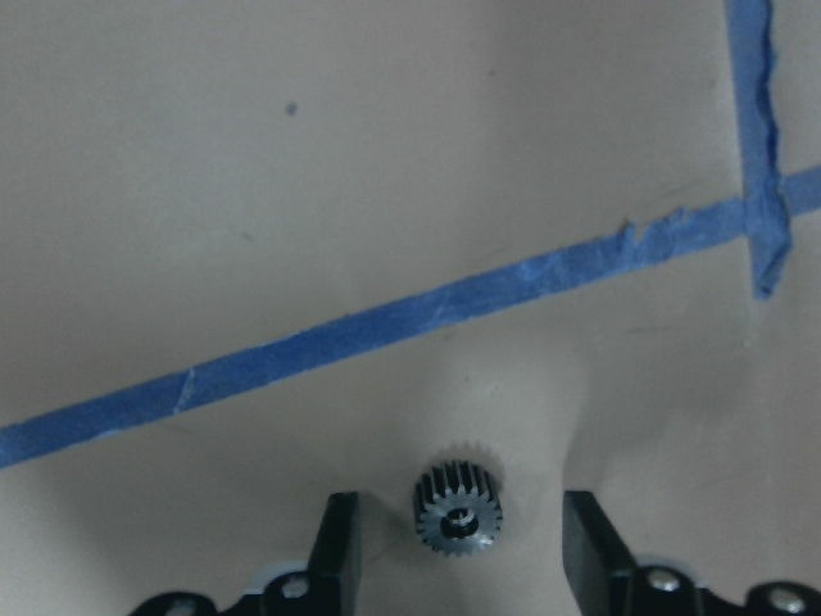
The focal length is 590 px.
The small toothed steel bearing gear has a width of 0.8 inches.
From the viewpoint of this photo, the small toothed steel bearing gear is 5.9 inches away.
